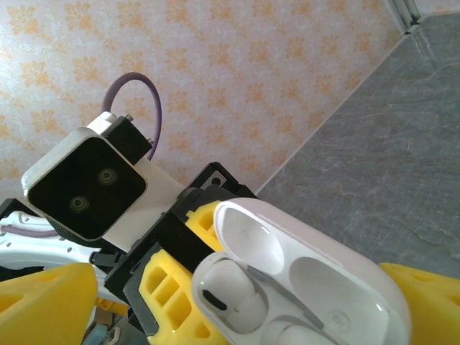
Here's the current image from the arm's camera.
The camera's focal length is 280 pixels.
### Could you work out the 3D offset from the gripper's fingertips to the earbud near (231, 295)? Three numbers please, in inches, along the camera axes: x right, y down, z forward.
(0.0, 0.0, -0.5)

